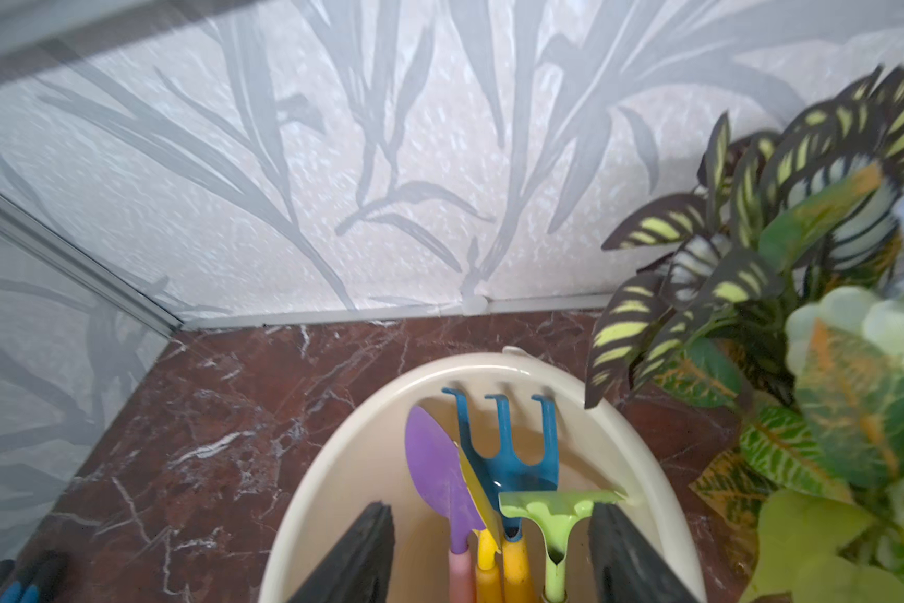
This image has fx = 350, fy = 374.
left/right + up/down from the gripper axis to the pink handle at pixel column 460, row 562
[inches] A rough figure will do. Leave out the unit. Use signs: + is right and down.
-1, 7
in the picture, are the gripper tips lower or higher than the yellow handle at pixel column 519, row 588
higher
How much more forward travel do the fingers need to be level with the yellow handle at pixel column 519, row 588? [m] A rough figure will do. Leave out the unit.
0.08
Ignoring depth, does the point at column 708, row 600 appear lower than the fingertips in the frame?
yes
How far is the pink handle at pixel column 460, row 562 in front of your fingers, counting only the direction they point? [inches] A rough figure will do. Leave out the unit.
4
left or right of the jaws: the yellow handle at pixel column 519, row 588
right
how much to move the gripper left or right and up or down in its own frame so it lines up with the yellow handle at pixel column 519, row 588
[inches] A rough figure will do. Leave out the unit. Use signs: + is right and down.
1, 7
